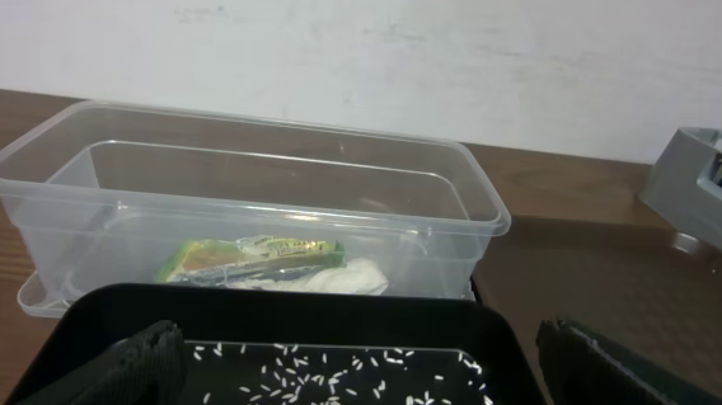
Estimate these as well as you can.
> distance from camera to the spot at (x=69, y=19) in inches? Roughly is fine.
20 in
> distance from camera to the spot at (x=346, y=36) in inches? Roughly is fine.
21 in
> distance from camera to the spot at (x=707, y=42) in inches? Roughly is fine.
22 in
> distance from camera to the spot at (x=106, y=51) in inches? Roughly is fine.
21 in
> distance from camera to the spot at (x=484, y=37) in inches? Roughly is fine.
21 in
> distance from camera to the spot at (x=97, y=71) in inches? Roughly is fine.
21 in
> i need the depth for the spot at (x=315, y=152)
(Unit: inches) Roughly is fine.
14 in
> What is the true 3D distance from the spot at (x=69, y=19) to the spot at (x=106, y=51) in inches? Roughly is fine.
2 in
